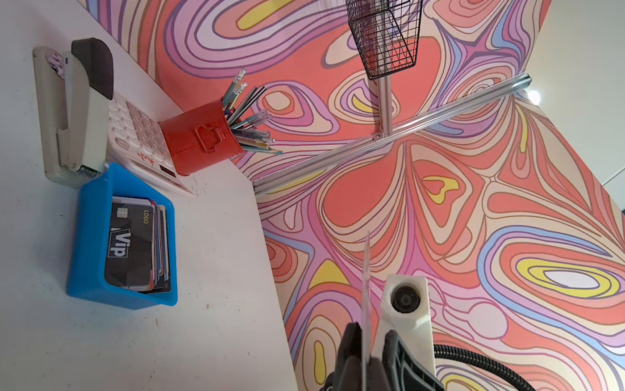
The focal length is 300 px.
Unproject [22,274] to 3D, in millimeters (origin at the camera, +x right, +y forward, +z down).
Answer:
(-220, 270, 58)

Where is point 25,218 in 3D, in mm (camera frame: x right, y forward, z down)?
(-232, 290, 19)

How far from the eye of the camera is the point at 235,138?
0.52 metres

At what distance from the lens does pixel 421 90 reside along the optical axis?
0.85 metres

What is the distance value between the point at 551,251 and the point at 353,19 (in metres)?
0.71

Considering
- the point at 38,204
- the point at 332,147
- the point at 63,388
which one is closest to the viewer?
the point at 63,388

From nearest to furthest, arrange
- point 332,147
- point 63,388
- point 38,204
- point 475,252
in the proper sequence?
point 63,388
point 38,204
point 475,252
point 332,147

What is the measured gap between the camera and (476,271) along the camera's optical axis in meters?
0.73

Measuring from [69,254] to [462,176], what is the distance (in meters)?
0.86

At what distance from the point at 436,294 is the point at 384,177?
14.20 inches

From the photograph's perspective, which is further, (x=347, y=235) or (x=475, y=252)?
(x=347, y=235)

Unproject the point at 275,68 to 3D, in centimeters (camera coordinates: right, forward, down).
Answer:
(-7.3, 69.3, -26.0)

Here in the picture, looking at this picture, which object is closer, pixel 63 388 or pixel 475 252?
pixel 63 388

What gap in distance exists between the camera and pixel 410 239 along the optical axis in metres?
0.81

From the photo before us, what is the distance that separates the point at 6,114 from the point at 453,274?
81.5 centimetres

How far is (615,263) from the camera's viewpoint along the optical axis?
63.3 cm

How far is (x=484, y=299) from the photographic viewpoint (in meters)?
0.70

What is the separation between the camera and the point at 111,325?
1.055 feet

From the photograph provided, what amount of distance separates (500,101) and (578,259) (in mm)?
522

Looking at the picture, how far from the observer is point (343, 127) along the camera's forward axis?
902 mm

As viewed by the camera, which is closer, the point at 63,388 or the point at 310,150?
the point at 63,388

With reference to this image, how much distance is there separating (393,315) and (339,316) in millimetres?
624

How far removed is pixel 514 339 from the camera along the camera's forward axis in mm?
643
